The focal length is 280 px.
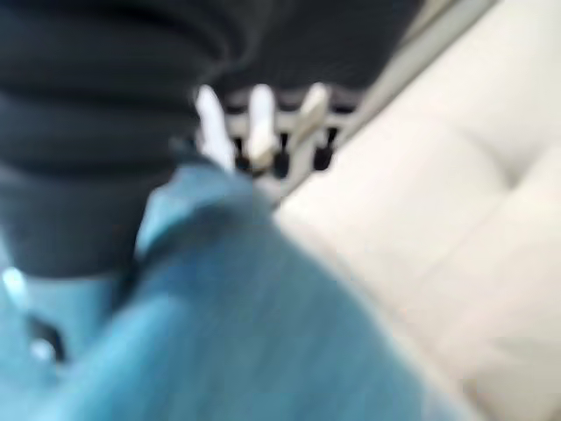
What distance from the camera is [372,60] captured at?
91 millimetres

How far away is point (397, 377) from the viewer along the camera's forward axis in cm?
9.7

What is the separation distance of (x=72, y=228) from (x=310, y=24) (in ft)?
0.297

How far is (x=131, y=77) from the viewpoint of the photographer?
0.049 metres

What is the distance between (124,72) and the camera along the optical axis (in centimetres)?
4.8

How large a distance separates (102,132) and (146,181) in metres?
0.015

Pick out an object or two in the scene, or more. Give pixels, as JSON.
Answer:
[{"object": "cushion", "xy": [412, 193]}]

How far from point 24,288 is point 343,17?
0.128 meters

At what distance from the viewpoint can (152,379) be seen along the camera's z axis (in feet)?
0.236

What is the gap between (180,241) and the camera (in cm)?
9.9

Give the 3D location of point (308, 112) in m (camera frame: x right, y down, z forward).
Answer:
(0.031, -0.083, 0.207)

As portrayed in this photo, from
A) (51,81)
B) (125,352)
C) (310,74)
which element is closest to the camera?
(51,81)

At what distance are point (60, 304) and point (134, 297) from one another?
0.023 meters

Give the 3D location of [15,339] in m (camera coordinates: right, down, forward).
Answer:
(-0.094, 0.043, 0.103)

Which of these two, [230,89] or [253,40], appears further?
[230,89]

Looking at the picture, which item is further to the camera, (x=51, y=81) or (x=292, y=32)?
(x=292, y=32)

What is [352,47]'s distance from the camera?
0.293ft

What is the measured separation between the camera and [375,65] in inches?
3.63
